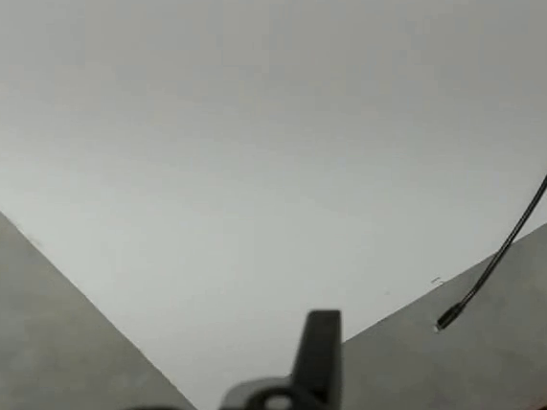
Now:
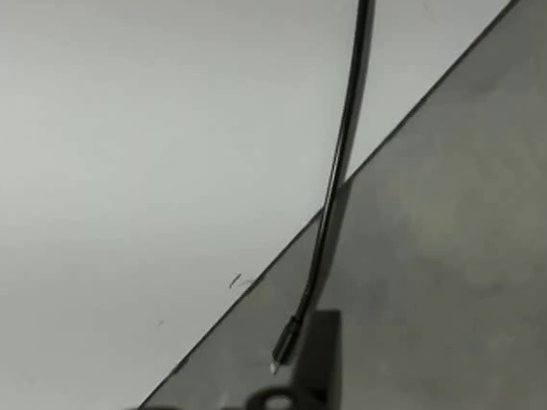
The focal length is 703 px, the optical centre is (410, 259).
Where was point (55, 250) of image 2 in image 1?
[349, 245]
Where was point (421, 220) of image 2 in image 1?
[543, 272]
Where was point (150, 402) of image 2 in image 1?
[361, 336]
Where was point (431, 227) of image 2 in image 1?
[546, 276]
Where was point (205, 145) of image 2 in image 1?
[450, 209]
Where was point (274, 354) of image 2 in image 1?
[439, 325]
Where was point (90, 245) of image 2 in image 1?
[369, 247]
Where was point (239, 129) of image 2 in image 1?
[471, 205]
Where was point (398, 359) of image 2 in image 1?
[501, 341]
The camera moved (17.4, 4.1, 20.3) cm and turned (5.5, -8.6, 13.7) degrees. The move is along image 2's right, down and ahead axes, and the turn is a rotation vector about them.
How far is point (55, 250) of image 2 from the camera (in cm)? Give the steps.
Match in image 1: (349, 245)
Lens distortion: small
Corrected for the turn = (349, 245) rotated by (-5.5, 8.6, -13.7) degrees = (460, 314)
Parallax in x = 460 - 55 = 405 px
Pixels from centre = 460 - 410 = 50 px
Depth = (focal length × move right - pixels from centre × move ahead) / parallax = (703 × 17.4 - 50 × 20.3) / 405 = (12232.2 - 1015) / 405 = 11217.2 / 405 = 27.7 cm
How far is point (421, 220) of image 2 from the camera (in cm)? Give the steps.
Match in image 1: (543, 272)
Lens distortion: small
Corrected for the turn = (543, 272) rotated by (-5.5, 8.6, -13.7) degrees = (664, 295)
Parallax in x = 664 - 421 = 243 px
Pixels from centre = 664 - 410 = 254 px
Depth = (focal length × move right - pixels from centre × move ahead) / parallax = (703 × 17.4 - 254 × 20.3) / 243 = (12232.2 - 5156.2) / 243 = 7076 / 243 = 29.1 cm
